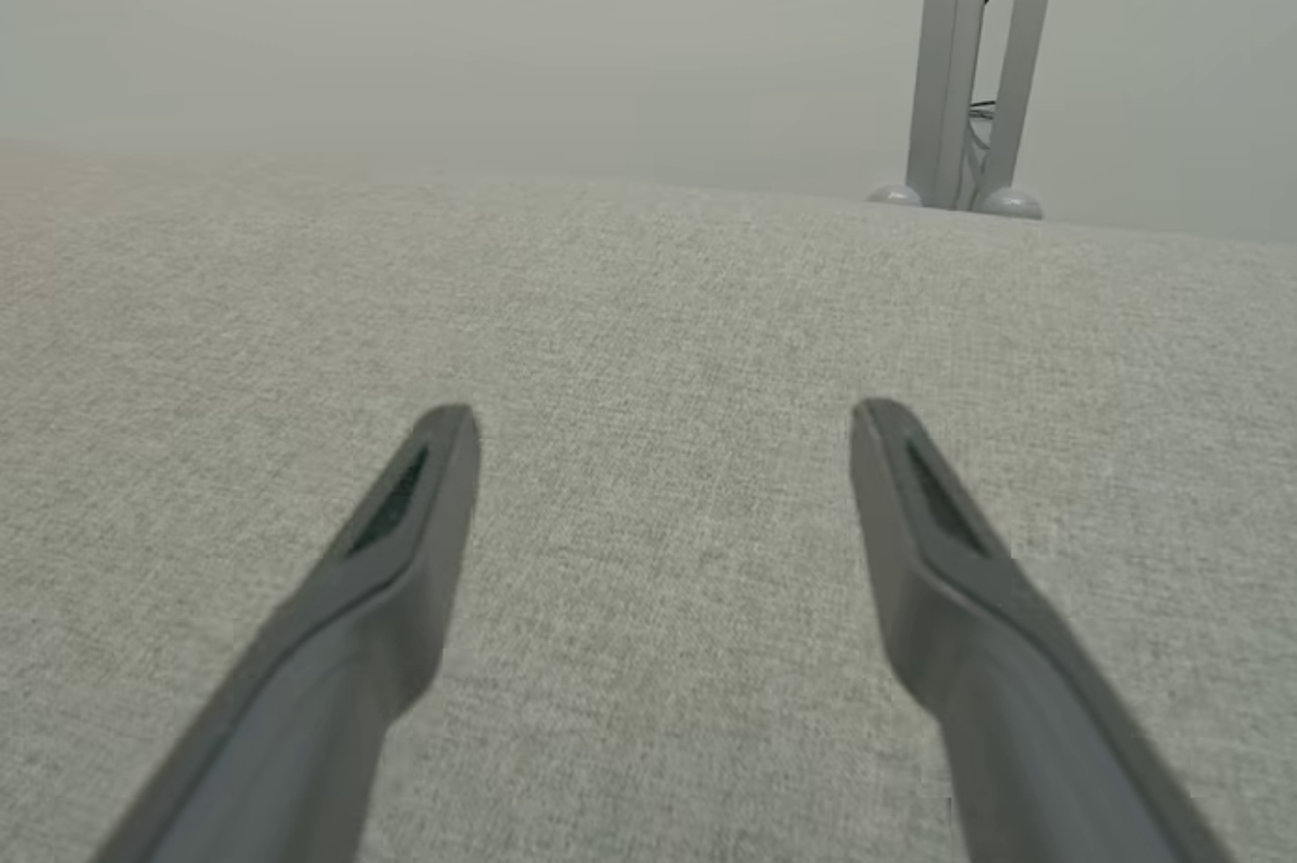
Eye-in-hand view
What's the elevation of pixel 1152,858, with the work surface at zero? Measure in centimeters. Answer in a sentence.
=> Its height is 7 centimeters.
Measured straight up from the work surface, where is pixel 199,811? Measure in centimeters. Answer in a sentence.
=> It's 7 centimeters up.
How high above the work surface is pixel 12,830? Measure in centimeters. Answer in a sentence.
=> Its height is 0 centimeters.
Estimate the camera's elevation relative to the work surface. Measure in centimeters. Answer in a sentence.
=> It's 13 centimeters up.
